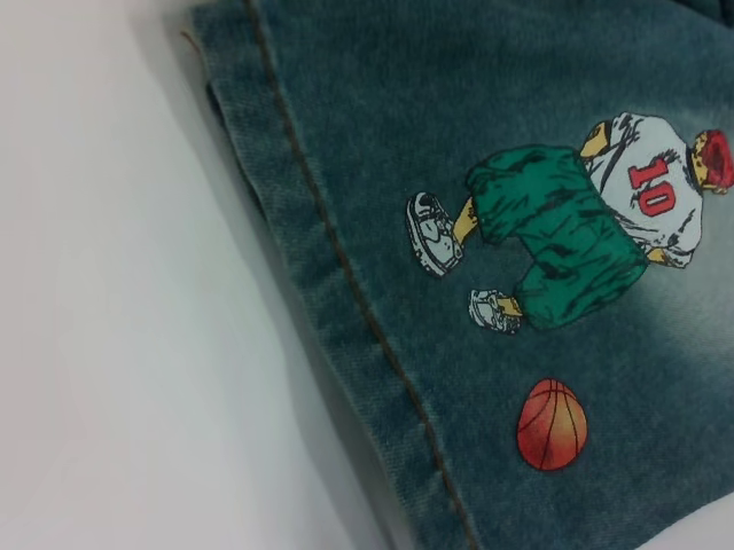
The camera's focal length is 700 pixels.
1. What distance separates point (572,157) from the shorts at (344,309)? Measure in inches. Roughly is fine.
4 inches
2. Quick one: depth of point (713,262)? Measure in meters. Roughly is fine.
0.27 meters
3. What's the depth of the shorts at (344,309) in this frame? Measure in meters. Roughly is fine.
0.19 meters
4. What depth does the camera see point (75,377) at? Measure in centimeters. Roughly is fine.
16 centimeters
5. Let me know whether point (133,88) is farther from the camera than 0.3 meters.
no
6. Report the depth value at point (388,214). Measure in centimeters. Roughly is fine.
20 centimeters
